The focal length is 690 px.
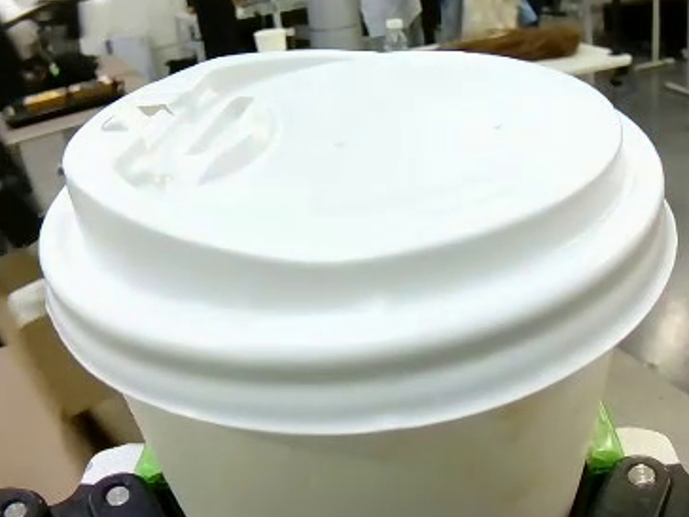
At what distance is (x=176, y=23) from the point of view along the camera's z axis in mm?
5870

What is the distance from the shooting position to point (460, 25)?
255.4cm

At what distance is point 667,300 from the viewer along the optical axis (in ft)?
7.445

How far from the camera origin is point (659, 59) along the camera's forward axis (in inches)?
185.87

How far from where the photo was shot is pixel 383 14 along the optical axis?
296.8 cm

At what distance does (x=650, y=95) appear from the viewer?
4344mm

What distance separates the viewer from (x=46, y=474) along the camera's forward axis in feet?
2.130

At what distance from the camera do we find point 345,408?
6.5 cm

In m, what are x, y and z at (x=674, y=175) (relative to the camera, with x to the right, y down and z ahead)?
(1.648, -0.391, 3.154)

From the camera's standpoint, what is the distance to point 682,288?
2318 mm
